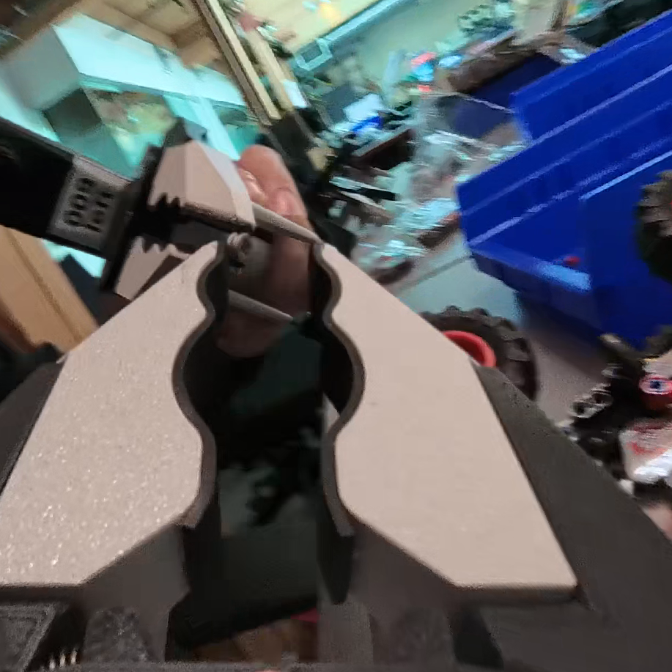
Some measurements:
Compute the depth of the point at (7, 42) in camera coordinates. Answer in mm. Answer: 4402
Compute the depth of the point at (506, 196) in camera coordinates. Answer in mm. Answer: 528
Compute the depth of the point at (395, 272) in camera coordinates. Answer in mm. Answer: 761
